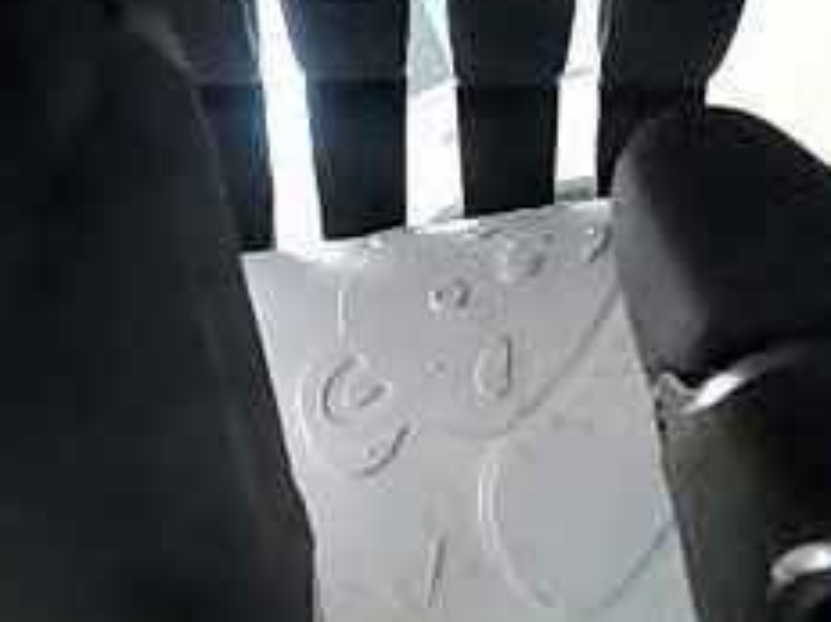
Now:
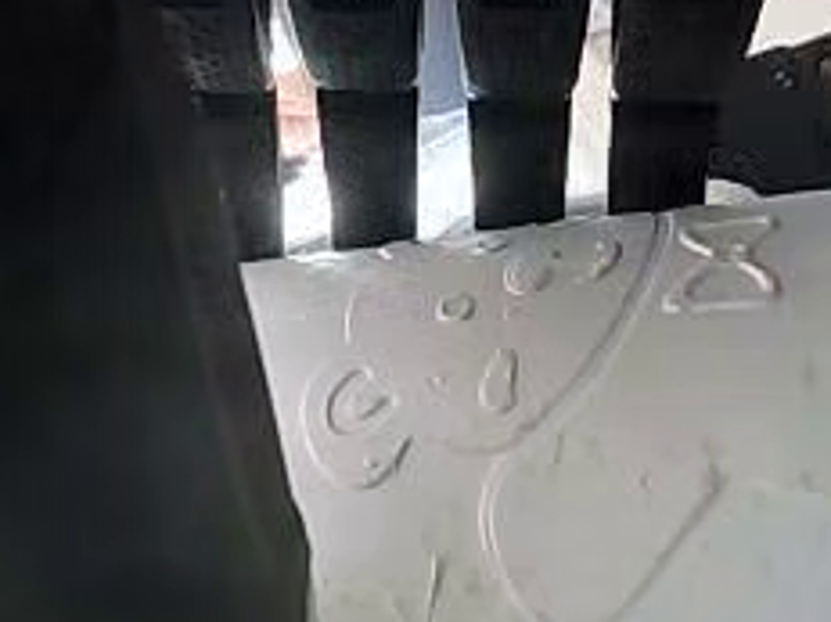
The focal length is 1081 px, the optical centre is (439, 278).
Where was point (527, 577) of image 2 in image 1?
moved
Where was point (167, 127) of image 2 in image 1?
on the gripper
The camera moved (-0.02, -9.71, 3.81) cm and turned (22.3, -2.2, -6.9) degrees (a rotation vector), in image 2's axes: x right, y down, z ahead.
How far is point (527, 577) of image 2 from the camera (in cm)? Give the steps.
Same point in image 1: it moved, so can't triangulate
Estimated depth ≈ 10.3 cm
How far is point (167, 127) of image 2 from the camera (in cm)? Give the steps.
Same point in image 1: it moves with the camera, so can't triangulate
Estimated depth ≈ 5.5 cm
